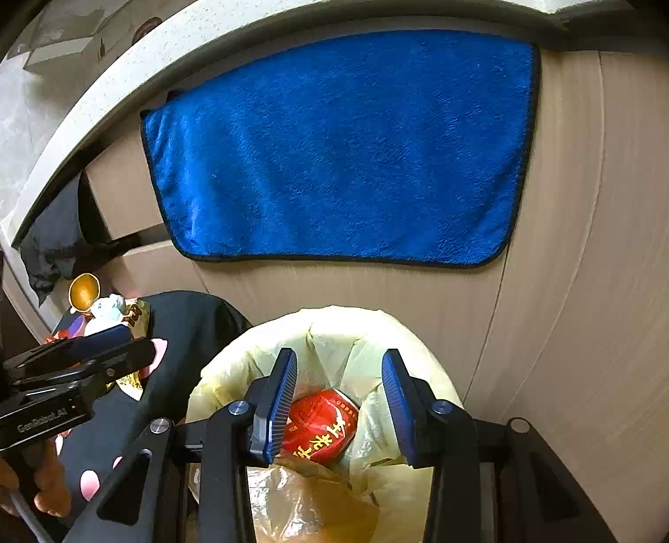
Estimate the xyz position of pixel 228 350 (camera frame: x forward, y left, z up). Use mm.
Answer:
(250, 107, -78)

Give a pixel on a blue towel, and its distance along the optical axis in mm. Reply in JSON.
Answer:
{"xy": [340, 151], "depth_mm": 204}

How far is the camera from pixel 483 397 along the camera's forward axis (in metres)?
0.377

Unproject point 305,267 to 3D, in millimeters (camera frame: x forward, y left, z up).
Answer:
(287, 31, 4)

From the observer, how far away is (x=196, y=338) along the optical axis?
281mm

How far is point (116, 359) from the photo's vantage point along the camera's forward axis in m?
0.113

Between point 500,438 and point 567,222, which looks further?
point 567,222

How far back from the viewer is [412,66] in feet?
0.501

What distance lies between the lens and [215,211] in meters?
0.250

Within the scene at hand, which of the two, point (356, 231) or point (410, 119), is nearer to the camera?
point (410, 119)

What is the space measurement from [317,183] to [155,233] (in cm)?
24.1

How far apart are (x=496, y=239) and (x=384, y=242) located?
0.355 feet

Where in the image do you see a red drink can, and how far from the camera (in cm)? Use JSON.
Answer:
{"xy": [322, 426], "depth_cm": 25.0}

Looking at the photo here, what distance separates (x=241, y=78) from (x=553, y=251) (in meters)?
0.319

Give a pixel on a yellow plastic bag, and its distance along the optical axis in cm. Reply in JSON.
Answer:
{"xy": [340, 327], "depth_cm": 26.2}

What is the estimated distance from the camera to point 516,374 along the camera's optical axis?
0.934 feet

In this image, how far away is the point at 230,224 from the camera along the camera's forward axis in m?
0.258

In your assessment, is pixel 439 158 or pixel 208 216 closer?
pixel 439 158

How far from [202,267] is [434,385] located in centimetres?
28.8

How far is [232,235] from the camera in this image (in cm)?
26.4
